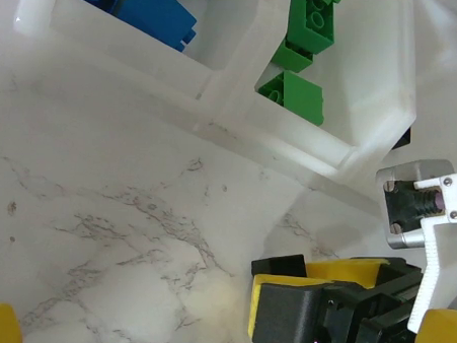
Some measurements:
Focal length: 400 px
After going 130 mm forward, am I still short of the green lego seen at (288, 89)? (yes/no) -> Yes.
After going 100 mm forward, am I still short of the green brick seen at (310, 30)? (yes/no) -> Yes.
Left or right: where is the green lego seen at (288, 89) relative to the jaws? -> Right.
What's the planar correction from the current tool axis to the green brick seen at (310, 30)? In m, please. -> 0.066 m right / 0.039 m up.
